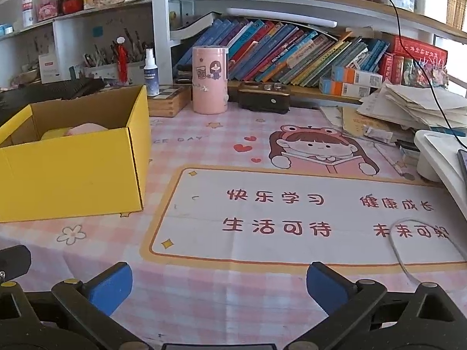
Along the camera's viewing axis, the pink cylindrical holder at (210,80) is 625 mm out.
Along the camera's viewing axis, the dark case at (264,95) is 669 mm out.
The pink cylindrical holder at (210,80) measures 81 mm across.
